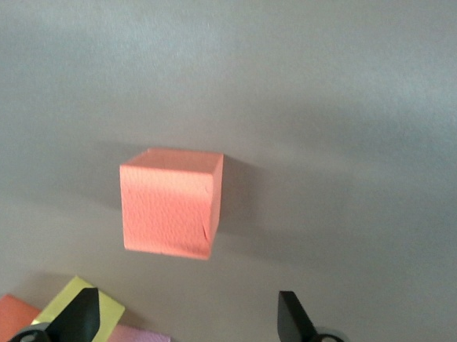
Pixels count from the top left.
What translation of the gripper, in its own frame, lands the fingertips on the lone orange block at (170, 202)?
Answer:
left 1.3 centimeters, up 5.2 centimeters and forward 3.4 centimeters
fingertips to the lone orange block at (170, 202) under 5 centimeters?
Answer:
no
